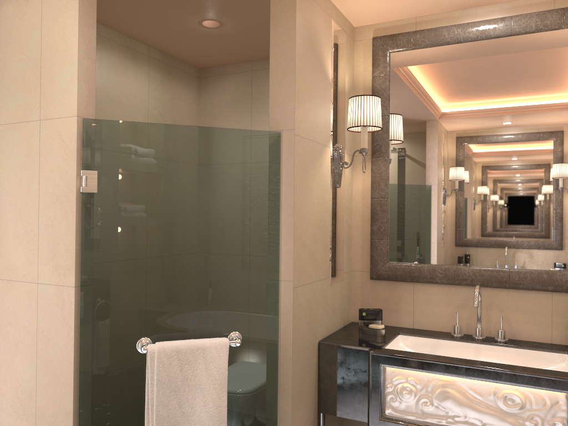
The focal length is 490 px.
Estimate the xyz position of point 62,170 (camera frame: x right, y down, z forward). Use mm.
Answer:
(-835, -160, 1853)

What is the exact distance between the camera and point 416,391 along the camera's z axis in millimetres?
2070

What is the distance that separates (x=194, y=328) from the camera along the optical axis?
4.92 meters

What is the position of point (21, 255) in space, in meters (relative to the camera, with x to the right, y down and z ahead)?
(-1.04, 0.17, 1.95)

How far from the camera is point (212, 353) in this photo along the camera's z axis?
6.19 feet

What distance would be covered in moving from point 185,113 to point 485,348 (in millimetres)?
2377

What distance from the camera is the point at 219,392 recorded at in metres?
1.87

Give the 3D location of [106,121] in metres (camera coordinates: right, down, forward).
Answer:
(-1.88, -0.96, 5.19)

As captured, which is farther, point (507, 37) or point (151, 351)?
point (507, 37)

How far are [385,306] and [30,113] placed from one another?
192 cm

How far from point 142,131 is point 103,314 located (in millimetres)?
1943

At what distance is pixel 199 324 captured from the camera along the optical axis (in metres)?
4.92

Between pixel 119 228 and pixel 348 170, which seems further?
pixel 119 228

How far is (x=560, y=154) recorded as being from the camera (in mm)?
2280

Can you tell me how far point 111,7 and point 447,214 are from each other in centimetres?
202

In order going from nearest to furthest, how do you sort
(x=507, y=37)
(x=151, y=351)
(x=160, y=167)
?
(x=151, y=351) → (x=507, y=37) → (x=160, y=167)

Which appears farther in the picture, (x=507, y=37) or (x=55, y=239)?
(x=507, y=37)

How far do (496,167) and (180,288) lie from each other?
3474mm

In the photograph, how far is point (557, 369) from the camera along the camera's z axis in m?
2.14

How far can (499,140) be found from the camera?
240 cm

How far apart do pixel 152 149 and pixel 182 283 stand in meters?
1.48

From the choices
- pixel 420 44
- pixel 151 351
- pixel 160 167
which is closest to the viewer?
pixel 151 351

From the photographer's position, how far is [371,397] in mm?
2124
